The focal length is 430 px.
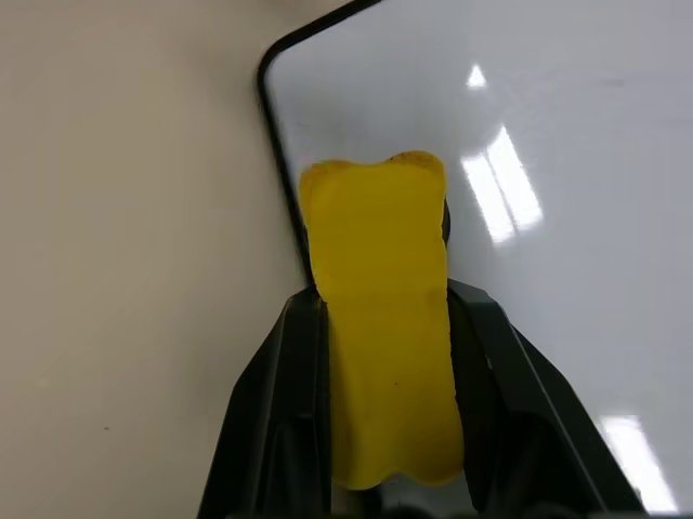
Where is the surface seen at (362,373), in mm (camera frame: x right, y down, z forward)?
(4, 22, 80)

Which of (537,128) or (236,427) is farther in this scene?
(537,128)

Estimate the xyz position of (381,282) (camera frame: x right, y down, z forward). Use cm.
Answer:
(0.8, 0.5, 8.4)

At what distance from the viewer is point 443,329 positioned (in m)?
0.081

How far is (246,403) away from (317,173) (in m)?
0.051

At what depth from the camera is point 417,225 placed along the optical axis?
0.088 metres

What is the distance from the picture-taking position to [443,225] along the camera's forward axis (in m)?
0.095

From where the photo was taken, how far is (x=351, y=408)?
0.261 ft

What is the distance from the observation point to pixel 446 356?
0.080 metres

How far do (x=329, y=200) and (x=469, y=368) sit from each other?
43 millimetres

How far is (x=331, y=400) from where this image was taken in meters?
0.080

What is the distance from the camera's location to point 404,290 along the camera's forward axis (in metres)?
0.083

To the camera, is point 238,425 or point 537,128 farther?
point 537,128

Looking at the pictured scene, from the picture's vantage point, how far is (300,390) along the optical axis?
6.4cm

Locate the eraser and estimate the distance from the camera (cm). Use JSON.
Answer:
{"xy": [378, 271], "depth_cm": 8.5}
